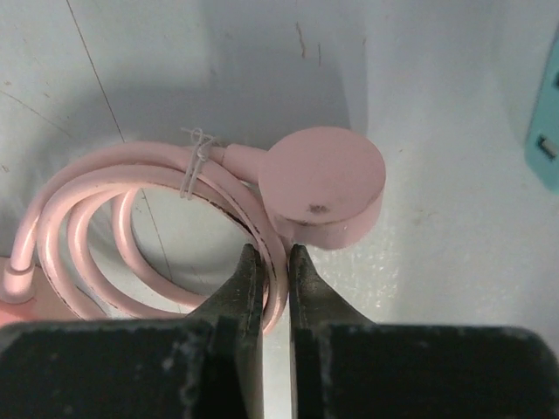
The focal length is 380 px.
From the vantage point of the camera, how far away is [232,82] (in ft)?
0.39

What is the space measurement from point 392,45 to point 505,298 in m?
0.12

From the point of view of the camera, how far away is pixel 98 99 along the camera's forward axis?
0.416 feet

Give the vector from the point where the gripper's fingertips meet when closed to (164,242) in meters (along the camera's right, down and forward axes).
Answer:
(-0.048, -0.004, 0.011)

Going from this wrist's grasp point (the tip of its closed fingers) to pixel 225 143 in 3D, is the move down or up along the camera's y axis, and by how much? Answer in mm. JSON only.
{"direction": "up", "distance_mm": 41}

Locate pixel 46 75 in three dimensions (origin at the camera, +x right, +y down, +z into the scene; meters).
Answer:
(-0.078, -0.045, 0.124)

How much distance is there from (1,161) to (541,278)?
0.22 m

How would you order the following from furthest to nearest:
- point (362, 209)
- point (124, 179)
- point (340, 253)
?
point (340, 253), point (124, 179), point (362, 209)

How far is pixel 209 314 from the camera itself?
0.08 m

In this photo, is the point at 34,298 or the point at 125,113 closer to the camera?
the point at 125,113

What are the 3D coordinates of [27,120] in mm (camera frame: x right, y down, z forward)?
(-91, -32, 135)

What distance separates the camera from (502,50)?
0.346 feet

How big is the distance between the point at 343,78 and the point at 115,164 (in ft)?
0.26

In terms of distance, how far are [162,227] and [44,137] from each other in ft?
0.18

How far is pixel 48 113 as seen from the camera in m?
0.13

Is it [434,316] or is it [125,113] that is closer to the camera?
[125,113]

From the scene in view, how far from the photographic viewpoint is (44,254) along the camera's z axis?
0.14m

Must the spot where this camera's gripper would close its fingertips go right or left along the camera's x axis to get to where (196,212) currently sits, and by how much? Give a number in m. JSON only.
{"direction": "left", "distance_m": 0.032}

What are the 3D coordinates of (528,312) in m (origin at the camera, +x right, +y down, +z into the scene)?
(0.108, 0.044, 0.161)

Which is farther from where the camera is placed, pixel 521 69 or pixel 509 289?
pixel 509 289

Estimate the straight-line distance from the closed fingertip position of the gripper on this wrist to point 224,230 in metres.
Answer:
0.02

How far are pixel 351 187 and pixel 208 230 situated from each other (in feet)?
0.24

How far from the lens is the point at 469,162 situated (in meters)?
0.12

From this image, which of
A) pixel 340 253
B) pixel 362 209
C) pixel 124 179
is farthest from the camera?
pixel 340 253

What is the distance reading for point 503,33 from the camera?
0.10 m

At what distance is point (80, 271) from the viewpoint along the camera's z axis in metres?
0.15
